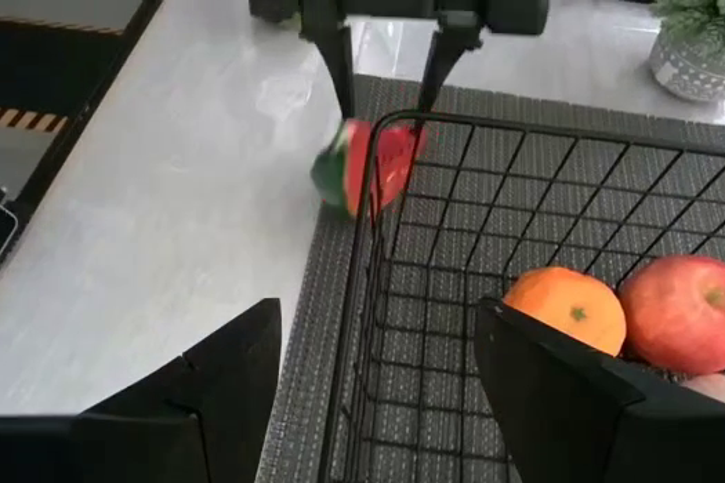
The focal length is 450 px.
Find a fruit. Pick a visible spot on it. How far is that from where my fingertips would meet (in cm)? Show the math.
Where the fingertips would meet: pixel (389, 320), depth ≈ 10.9 cm
Fruit: pixel (696, 308), depth ≈ 26.0 cm
Forward = object depth - fingertip depth = 26.0 - 10.9 = 15.1 cm
Right of the fingertips ≈ 19.5 cm
Down from the fingertips ≈ 1.9 cm
Distance = sqrt(forward^2 + right^2 + down^2) = sqrt(15.1^2 + 19.5^2 + 1.9^2) = 24.7 cm
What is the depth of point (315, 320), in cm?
31.8
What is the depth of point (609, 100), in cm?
42.2
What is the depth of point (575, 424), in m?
0.07
